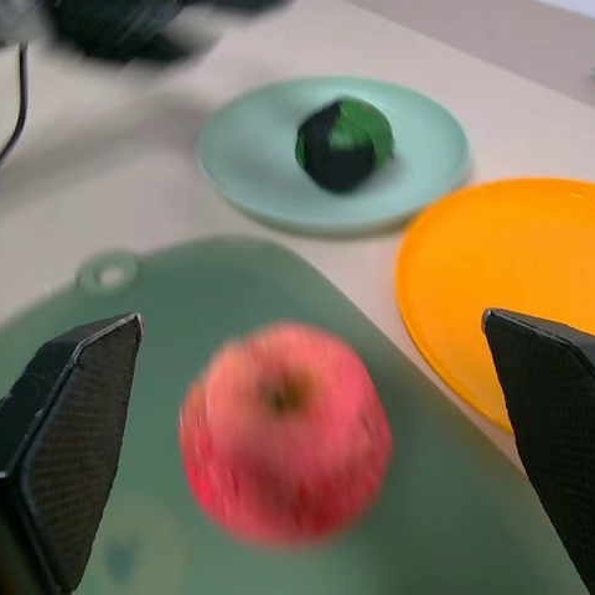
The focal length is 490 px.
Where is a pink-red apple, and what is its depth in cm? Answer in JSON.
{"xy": [285, 434], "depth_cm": 15.9}
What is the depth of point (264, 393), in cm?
16.9
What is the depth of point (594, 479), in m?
0.067
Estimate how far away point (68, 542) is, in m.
0.065
